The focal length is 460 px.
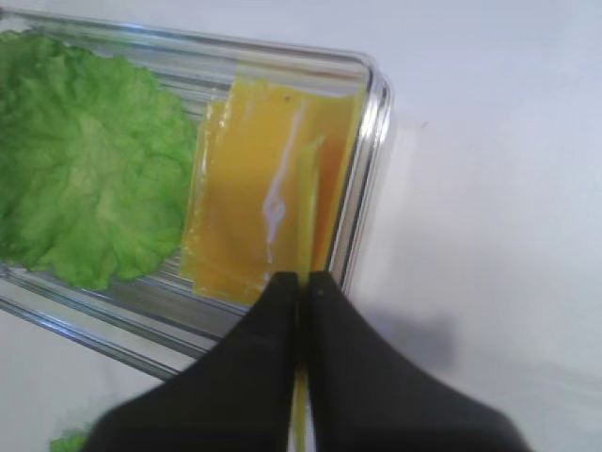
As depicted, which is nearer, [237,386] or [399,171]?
[237,386]

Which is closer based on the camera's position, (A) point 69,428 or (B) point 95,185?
(B) point 95,185

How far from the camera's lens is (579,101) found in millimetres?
189

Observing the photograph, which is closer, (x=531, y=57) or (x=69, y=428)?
(x=531, y=57)

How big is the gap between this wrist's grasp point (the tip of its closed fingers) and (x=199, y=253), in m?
0.101

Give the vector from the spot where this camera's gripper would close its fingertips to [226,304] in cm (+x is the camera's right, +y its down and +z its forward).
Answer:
(-3.9, 2.2, 11.0)

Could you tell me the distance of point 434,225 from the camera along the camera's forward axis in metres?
0.210

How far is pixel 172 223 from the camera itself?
0.745 ft

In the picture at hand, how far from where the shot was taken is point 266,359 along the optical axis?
7.5 cm

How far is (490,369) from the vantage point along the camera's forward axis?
0.203 m

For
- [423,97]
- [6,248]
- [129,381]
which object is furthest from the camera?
[129,381]

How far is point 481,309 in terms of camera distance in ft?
0.669

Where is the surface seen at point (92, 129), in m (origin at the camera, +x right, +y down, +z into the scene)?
(-0.108, -0.042, 0.237)

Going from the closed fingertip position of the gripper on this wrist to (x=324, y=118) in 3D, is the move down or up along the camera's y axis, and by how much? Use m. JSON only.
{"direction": "up", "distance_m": 0.062}

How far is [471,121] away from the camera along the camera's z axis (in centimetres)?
20.4

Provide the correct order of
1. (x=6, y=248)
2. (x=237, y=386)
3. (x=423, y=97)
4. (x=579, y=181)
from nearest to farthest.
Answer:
(x=237, y=386)
(x=579, y=181)
(x=423, y=97)
(x=6, y=248)

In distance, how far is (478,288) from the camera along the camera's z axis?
204 mm

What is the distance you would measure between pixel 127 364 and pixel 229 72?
17.6 centimetres

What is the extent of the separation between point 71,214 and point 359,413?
22.5 centimetres

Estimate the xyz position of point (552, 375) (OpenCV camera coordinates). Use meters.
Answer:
(0.105, 0.069, 0.195)

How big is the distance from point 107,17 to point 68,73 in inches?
2.41

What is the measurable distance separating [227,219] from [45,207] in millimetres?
106

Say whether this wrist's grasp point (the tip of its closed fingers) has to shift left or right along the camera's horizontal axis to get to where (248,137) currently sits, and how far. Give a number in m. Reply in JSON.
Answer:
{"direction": "left", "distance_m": 0.023}

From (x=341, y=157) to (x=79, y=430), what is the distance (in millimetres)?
252

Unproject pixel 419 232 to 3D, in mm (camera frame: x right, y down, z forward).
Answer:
(54, 9, 212)

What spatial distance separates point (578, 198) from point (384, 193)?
80 mm

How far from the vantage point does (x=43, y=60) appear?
227 millimetres
